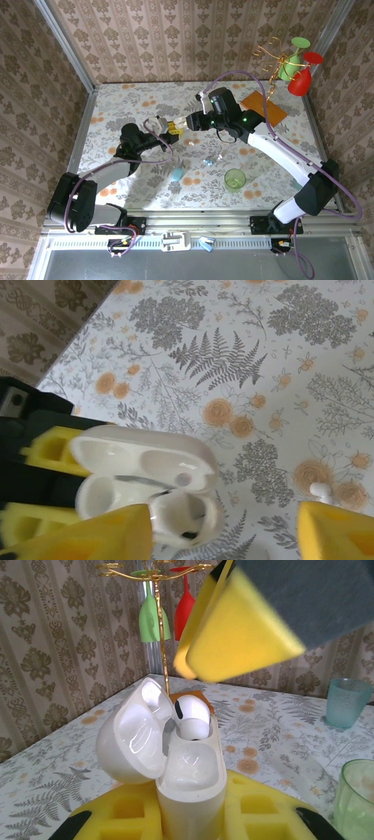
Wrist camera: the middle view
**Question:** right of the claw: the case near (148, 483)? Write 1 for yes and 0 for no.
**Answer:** 0

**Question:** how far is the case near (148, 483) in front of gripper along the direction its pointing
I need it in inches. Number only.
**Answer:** 1.0

